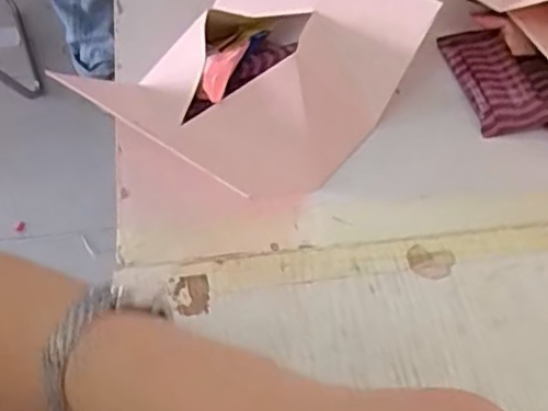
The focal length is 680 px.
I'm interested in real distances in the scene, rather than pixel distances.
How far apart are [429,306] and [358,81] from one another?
0.16 m

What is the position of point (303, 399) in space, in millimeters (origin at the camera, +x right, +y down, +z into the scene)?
(9, 60, 208)

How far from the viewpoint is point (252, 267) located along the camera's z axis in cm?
39.9

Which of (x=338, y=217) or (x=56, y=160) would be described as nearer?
(x=338, y=217)

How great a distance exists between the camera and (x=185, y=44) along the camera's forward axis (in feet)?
1.50

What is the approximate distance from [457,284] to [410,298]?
29 mm

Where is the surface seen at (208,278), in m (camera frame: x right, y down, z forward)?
(-0.038, 0.043, 0.395)

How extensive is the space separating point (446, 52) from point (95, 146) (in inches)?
41.41

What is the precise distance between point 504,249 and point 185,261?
18.8 centimetres

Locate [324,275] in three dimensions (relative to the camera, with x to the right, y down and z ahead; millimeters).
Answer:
(29, 41, 395)

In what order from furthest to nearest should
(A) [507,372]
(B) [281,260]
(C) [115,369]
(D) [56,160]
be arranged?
1. (D) [56,160]
2. (B) [281,260]
3. (A) [507,372]
4. (C) [115,369]

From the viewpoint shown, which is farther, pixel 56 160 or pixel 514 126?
pixel 56 160

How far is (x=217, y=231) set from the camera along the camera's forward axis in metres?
0.41

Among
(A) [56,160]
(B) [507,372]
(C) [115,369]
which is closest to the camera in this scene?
(C) [115,369]

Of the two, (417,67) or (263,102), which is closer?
(263,102)

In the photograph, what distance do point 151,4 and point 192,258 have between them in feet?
1.12

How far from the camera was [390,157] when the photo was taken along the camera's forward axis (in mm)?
448

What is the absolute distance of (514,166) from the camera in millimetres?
449

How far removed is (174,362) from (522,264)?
0.824ft

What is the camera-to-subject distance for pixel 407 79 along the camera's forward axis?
48.7 centimetres

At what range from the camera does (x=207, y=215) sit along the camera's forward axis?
409 mm

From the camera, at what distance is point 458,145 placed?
0.46 meters

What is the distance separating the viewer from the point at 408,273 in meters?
0.40
